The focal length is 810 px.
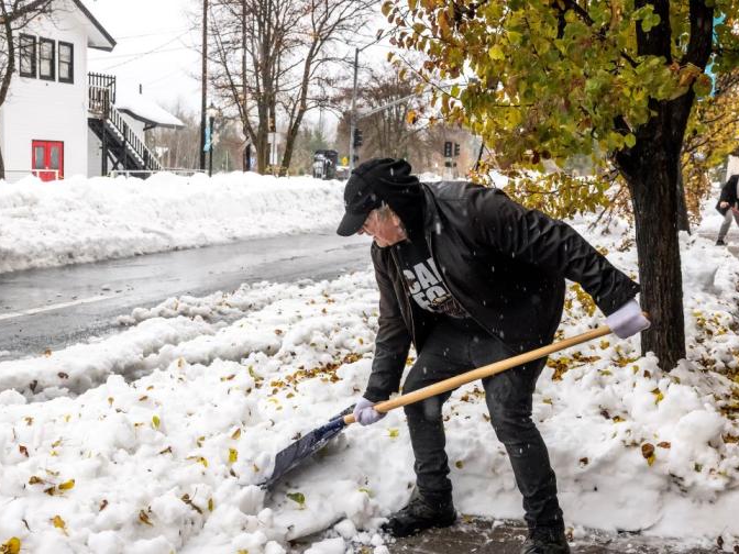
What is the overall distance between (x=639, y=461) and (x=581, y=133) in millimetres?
1816

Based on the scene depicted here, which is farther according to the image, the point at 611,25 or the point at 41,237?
the point at 41,237

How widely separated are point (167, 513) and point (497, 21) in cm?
334

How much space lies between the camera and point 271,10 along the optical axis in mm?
32464

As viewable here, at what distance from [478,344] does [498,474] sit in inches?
37.8

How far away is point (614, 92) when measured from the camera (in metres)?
4.21

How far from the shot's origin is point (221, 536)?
351 cm

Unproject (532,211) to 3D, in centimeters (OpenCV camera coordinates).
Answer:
(66, -27, 334)

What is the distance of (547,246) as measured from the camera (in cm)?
322

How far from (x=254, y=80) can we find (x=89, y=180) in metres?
19.9

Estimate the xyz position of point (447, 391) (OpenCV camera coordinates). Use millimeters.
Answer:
(361, 538, 3817)

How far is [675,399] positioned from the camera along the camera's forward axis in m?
4.46

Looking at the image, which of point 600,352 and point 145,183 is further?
point 145,183

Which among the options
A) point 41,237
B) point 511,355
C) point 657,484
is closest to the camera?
point 511,355

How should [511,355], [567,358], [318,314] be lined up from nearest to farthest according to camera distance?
[511,355] → [567,358] → [318,314]

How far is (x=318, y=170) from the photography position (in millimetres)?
45225

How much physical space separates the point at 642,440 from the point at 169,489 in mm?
2402

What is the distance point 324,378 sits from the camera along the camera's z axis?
5.24 m

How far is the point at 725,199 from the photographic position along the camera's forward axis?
17.2 m

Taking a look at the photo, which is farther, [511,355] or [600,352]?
[600,352]

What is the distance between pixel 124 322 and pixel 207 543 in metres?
4.68

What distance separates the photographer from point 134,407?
458cm

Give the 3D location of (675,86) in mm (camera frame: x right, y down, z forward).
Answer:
(1507, -941, 4080)
